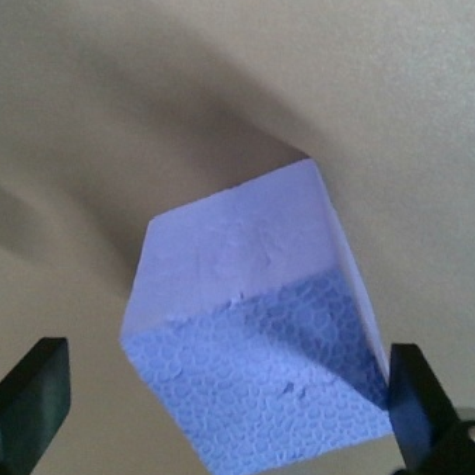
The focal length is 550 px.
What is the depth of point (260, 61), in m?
0.163
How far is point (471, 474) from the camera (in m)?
0.092
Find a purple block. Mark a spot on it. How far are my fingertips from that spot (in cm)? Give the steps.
Where the fingertips would meet: pixel (230, 369), depth ≈ 16.4 cm
Purple block: pixel (252, 336), depth ≈ 13.3 cm
Ahead = object depth − fingertip depth = 13.3 − 16.4 = -3.1 cm
Right of the fingertips ≈ 0.7 cm
Down from the fingertips ≈ -2.0 cm
Total distance = √(ahead² + right² + down²) = √((-3.1)² + 0.7² + (-2.0)²) = 3.8 cm
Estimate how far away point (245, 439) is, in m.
0.147
